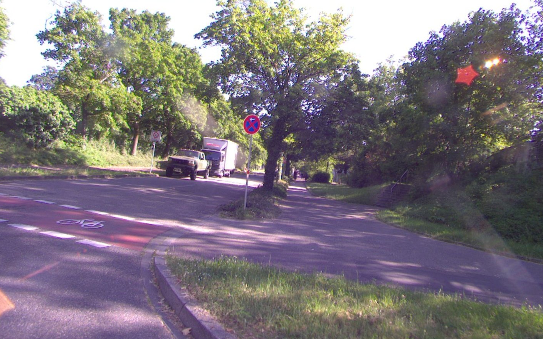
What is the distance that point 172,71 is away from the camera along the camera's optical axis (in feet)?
98.9

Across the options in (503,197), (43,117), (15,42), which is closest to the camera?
(503,197)

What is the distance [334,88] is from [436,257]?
1547 cm

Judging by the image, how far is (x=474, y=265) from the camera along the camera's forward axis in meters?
8.21

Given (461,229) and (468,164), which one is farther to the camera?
(468,164)

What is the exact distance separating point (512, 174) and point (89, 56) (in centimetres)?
2510

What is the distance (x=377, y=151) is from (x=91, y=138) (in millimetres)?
23130

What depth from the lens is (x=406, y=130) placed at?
2219 centimetres

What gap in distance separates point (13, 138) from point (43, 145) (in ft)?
5.68

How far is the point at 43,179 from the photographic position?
1439 cm

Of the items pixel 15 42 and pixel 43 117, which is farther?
pixel 15 42

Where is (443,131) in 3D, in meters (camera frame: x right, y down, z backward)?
(8.49, -1.82, -18.48)

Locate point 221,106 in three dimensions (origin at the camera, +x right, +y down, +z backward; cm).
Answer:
(-555, -670, -4237)

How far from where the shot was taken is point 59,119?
73.0 feet

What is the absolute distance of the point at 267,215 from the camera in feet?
38.7

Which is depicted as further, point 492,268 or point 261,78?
point 261,78

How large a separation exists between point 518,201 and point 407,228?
14.9 feet

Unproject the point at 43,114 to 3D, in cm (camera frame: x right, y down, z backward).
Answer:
(-1243, -288, -2108)

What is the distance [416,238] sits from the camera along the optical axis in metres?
11.1

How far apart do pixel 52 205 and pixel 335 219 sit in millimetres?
8838

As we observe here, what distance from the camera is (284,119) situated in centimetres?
1989

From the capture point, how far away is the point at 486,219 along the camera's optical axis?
13422 millimetres

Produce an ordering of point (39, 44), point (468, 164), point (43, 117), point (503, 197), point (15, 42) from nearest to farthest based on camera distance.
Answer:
point (503, 197), point (468, 164), point (43, 117), point (39, 44), point (15, 42)
